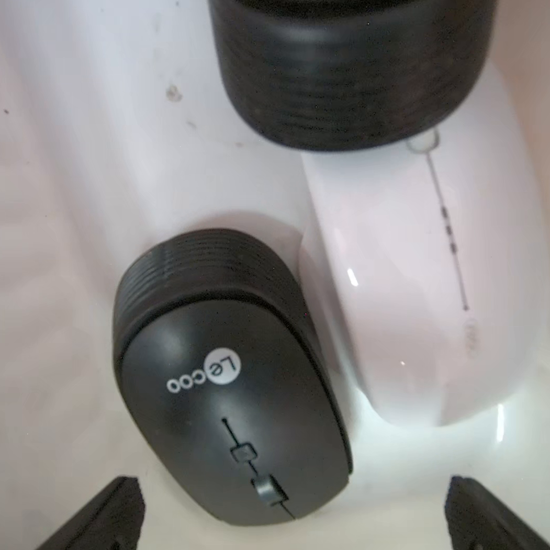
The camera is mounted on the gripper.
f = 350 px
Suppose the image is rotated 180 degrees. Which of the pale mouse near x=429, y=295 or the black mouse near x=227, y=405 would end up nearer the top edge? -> the black mouse
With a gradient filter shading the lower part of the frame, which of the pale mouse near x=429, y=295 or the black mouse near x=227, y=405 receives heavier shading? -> the black mouse
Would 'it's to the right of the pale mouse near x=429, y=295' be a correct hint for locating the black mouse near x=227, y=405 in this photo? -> no
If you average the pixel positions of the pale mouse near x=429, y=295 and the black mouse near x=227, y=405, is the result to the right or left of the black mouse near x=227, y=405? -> right
